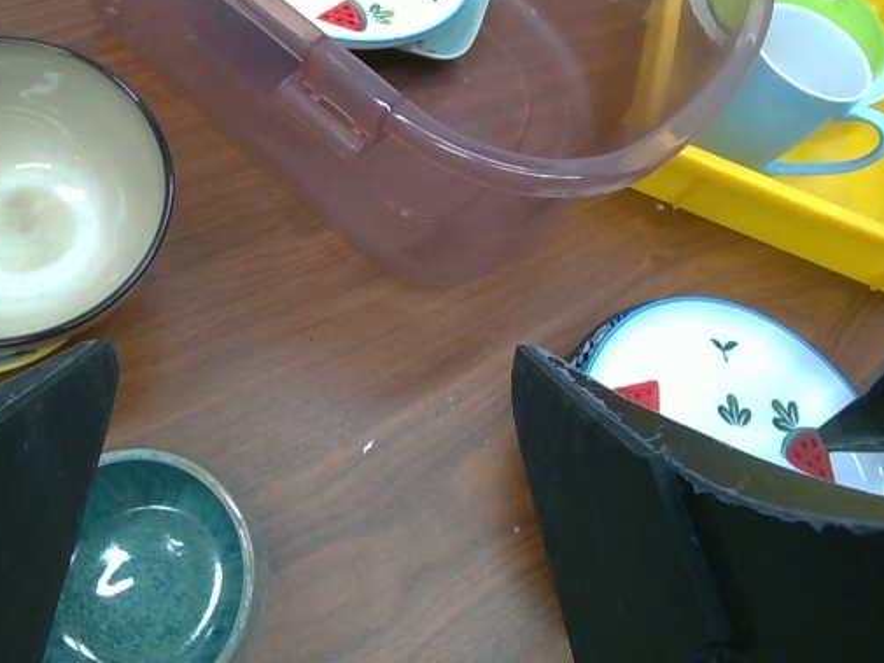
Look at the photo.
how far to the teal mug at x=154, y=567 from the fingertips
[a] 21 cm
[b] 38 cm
a
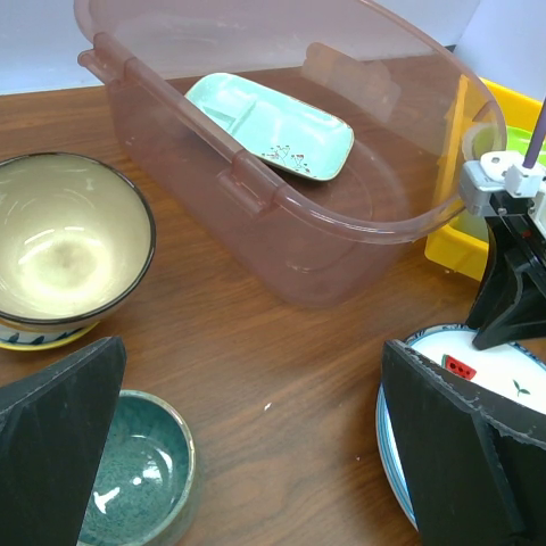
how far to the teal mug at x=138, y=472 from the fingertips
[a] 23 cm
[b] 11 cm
a
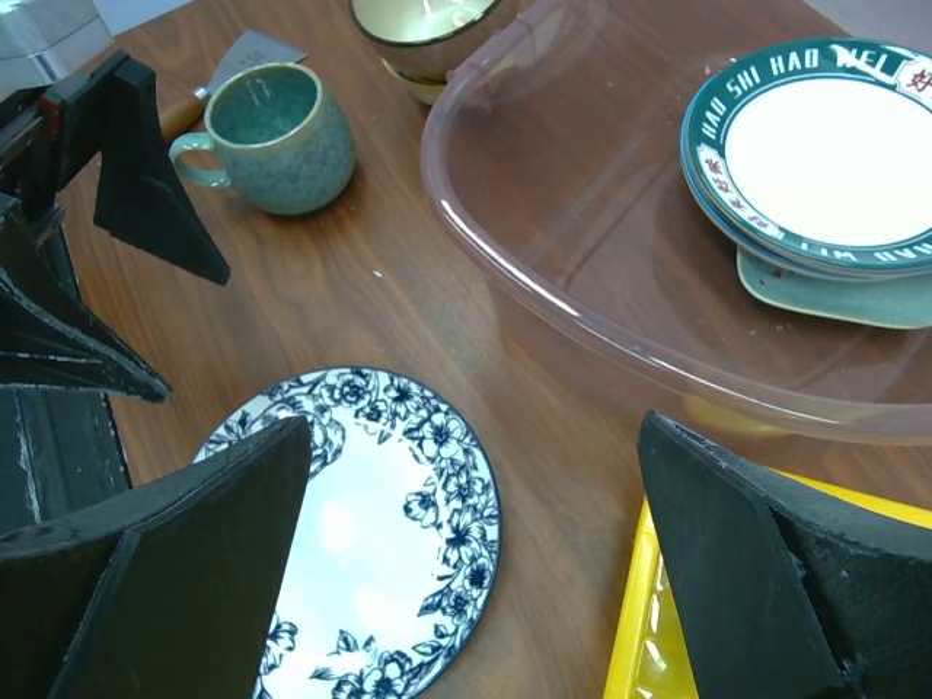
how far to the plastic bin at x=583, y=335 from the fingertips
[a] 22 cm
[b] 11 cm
b
